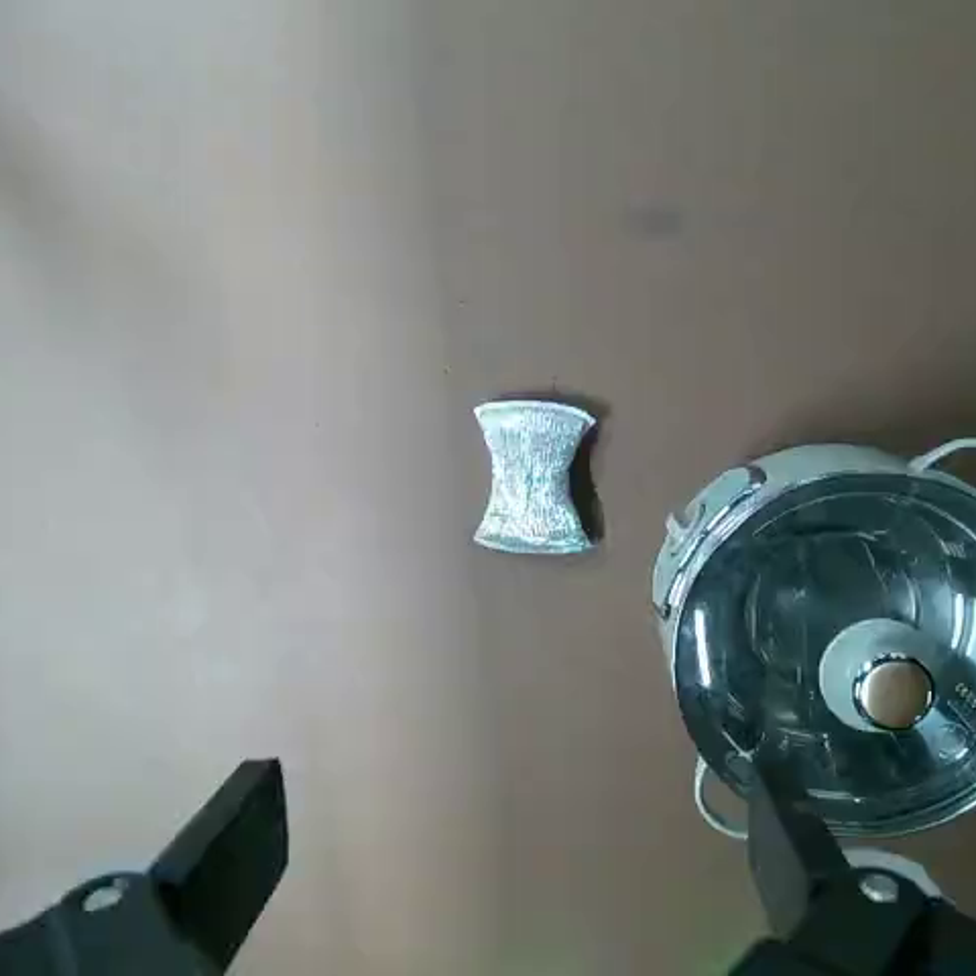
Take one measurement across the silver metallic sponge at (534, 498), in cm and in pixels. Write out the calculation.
Physical span ≈ 11.8 cm
Edges: (534, 401), (534, 552)
Span in pixels = 552 - 401 = 151 px
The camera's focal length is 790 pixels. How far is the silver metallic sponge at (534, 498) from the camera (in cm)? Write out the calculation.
Depth = focal length · physical span / span in pixels = 790 · 11.8 / 151 = 61.7 cm
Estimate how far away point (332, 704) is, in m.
0.669
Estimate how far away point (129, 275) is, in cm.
63.1
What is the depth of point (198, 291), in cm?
62.8
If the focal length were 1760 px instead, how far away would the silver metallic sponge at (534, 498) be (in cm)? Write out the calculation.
Depth = focal length · physical span / span in pixels = 1760 · 11.8 / 151 = 137.5 cm
